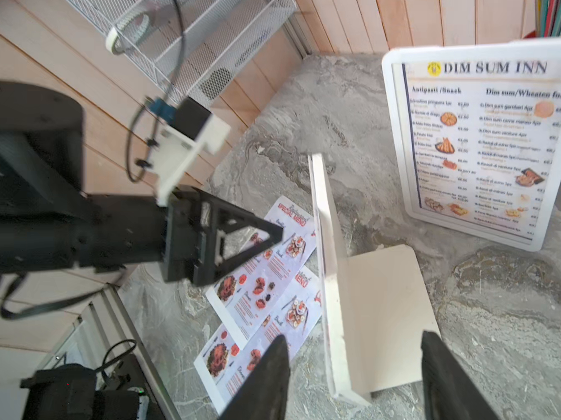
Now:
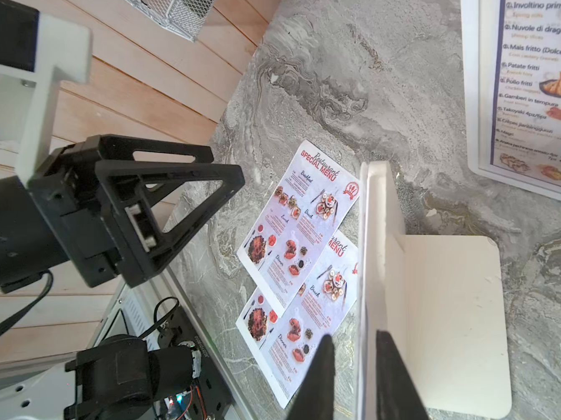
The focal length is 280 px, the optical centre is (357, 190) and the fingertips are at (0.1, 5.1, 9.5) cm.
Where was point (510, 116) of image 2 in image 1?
[424, 167]
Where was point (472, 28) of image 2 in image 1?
[395, 113]
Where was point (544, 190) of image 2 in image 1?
[456, 225]
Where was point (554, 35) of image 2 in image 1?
[435, 117]
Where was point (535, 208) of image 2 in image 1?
[452, 240]
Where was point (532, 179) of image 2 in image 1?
[446, 217]
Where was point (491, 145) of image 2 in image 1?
[417, 191]
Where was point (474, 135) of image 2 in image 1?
[406, 184]
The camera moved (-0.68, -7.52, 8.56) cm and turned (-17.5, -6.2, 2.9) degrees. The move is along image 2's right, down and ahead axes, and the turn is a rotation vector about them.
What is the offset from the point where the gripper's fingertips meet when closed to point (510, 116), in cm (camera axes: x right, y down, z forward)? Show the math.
Same point in image 1: (424, 167)
Lens distortion: small
Without the rotation = (424, 167) rotated by (17.5, 6.2, -2.9) degrees = (460, 69)
Disparity in x = 460 − 510 = -50 px
Pixels from centre = 460 − 357 = 103 px
Depth = (focal length × move right − pixels from centre × move ahead) / disparity = (280 × (-0.68) − 103 × 8.56) / (-50) = (-190.4 − 881.68) / (-50) = -1072.08 / (-50) = 21.4 cm
Right of the camera ≈ 11.8 cm
Down from the camera ≈ -5.3 cm
Offset = (right, down, depth) − fingertips = (11.8, -5.3, 21.4) − (0.1, 5.1, 9.5) = (11.7, -10.4, 11.9) cm
Between the fingers? no
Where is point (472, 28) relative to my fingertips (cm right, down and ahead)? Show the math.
Same point in image 1: (395, 113)
Lens distortion: small
Without the rotation = (395, 113) rotated by (17.5, 6.2, -2.9) degrees = (428, 3)
Disparity in x = 428 − 472 = -44 px
Pixels from centre = 428 − 357 = 71 px
Depth = (focal length × move right − pixels from centre × move ahead) / disparity = (280 × (-0.68) − 71 × 8.56) / (-44) = (-190.4 − 607.76) / (-44) = -798.16 / (-44) = 18.1 cm
Right of the camera ≈ 7.5 cm
Down from the camera ≈ -9.8 cm
Offset = (right, down, depth) − fingertips = (7.5, -9.8, 18.1) − (0.1, 5.1, 9.5) = (7.4, -14.9, 8.6) cm
Between the fingers? no
